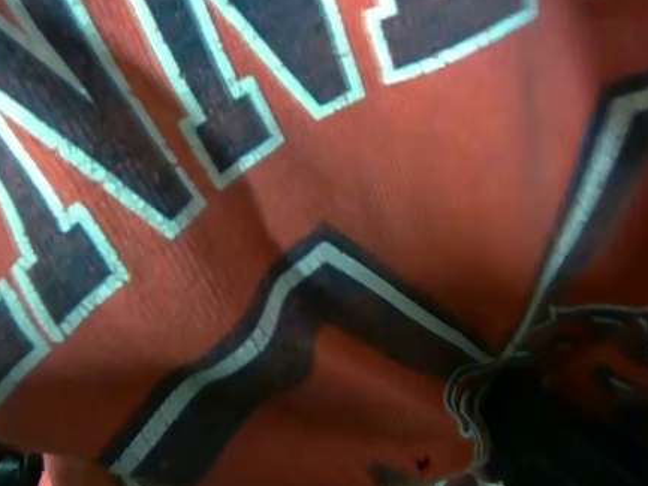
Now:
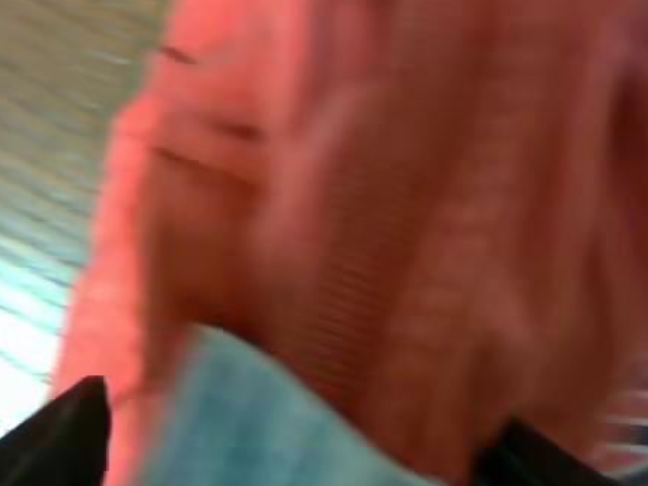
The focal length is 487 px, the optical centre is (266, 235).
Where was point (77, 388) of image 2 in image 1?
on the gripper
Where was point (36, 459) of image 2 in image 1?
on the gripper
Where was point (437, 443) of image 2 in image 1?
moved
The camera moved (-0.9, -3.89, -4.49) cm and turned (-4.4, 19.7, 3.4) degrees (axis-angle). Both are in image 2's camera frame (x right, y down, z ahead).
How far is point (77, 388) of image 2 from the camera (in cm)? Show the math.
Match in image 1: it moves with the camera, so can't triangulate
Depth by eye ≈ 8.5 cm
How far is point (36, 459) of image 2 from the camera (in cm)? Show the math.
Match in image 1: it moves with the camera, so can't triangulate
Depth by eye ≈ 6.6 cm
